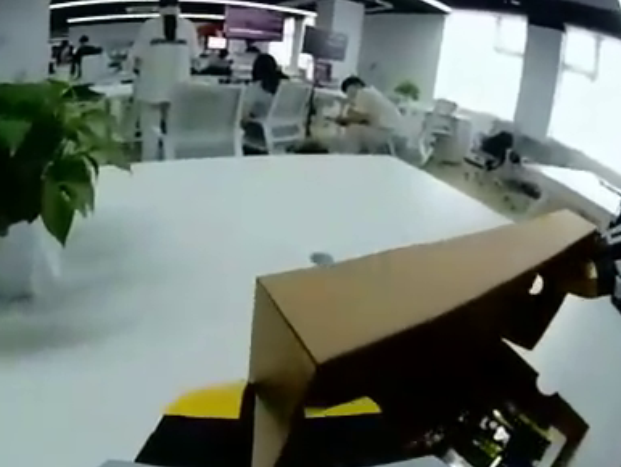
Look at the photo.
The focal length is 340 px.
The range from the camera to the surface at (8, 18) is 8.0 feet.
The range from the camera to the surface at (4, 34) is 8.2 feet.
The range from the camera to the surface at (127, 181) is 2.5 feet.
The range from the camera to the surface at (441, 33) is 16.5 feet.
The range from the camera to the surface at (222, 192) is 2.6 feet.
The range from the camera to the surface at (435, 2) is 15.3 feet.
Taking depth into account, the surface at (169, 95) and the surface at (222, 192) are 4.5 feet apart.
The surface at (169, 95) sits 5.8 feet from the camera.
